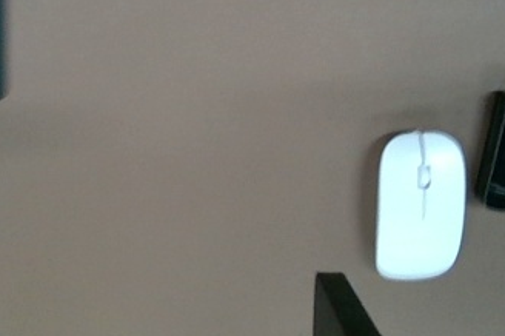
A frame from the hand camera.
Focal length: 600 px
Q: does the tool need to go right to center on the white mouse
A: yes
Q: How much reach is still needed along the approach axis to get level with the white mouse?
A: about 235 millimeters
